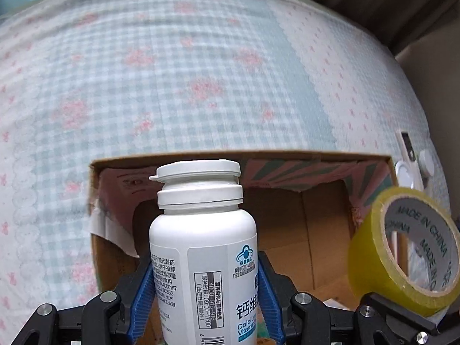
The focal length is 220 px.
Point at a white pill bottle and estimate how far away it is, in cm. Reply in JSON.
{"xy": [203, 267], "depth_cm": 7.4}
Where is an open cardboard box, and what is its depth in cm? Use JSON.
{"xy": [97, 251], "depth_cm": 12.3}
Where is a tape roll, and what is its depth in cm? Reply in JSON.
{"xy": [375, 267], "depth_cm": 9.6}
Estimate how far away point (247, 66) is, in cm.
29.1
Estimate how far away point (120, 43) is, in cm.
25.6
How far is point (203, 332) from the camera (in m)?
0.075
